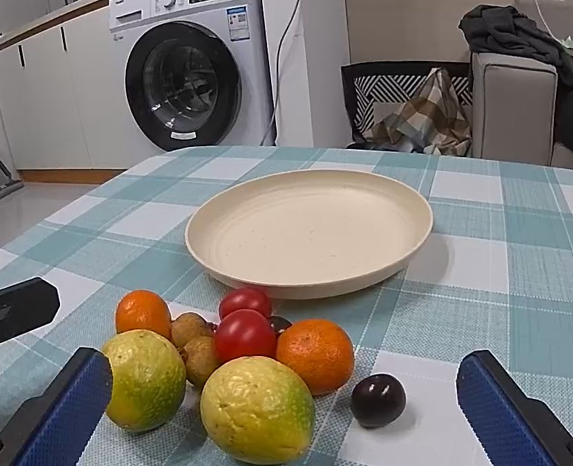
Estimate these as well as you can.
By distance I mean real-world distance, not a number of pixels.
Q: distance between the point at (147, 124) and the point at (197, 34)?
0.4 meters
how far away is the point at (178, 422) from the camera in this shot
0.2 meters
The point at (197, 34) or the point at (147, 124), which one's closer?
the point at (197, 34)
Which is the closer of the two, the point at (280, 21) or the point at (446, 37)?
the point at (280, 21)
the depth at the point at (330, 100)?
1.5 meters
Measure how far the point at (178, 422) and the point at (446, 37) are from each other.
1.7 meters
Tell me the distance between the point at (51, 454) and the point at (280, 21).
1.3 meters
